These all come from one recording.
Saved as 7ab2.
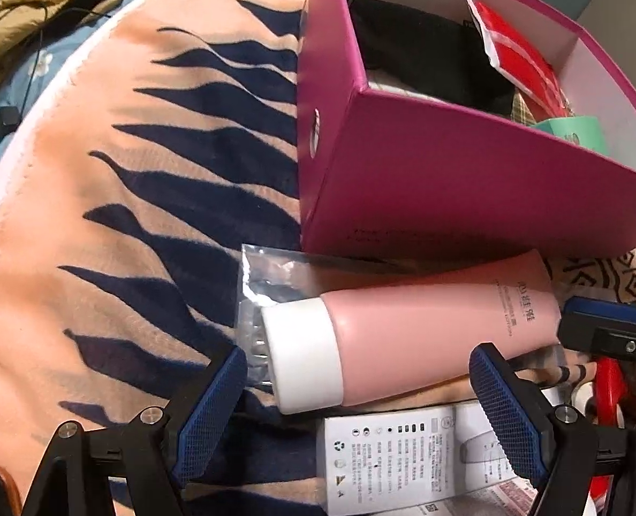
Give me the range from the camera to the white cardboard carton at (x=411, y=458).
11.7 cm
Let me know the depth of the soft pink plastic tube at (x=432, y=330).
12.3 cm
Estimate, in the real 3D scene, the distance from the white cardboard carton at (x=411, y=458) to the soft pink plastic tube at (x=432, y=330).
5.7 cm
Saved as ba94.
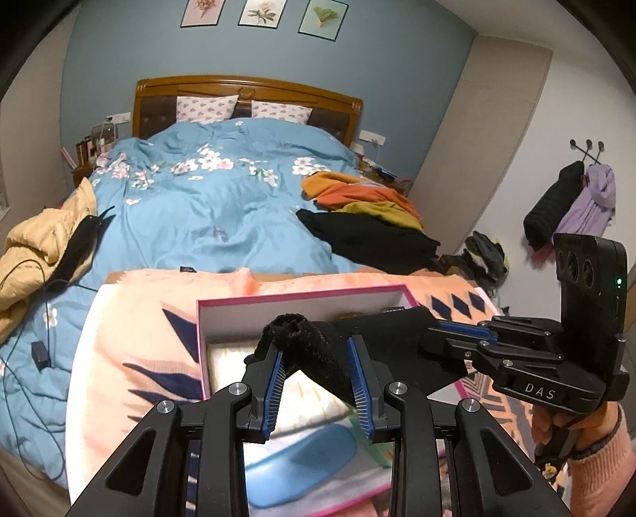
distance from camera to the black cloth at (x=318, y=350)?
11.2 cm
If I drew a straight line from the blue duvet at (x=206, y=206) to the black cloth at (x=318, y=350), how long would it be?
67.6 cm
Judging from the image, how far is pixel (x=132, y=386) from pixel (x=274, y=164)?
108.7 cm
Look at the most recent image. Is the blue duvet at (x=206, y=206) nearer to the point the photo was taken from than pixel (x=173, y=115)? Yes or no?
Yes
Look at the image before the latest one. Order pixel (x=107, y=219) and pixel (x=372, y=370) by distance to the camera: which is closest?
Pixel (x=372, y=370)
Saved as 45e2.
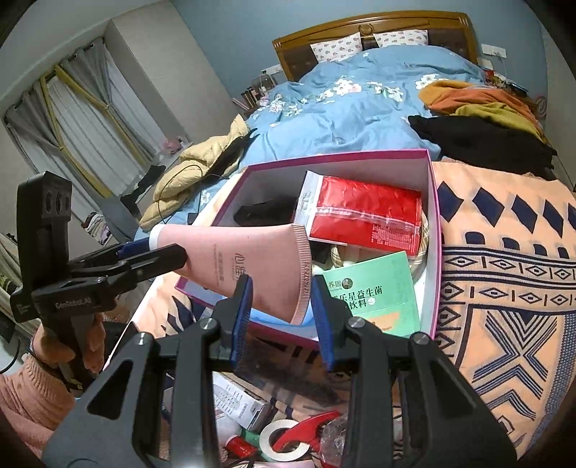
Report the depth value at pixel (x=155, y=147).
218.5 cm
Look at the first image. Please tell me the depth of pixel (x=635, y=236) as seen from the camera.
16.6 cm
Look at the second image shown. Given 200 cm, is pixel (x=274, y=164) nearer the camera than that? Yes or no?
Yes
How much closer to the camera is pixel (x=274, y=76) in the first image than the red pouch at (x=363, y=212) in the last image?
5.1 cm
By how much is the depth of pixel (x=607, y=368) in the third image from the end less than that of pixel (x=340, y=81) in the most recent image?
85.1 cm
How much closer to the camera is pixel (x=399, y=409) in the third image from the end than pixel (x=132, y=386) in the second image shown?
10.9 cm
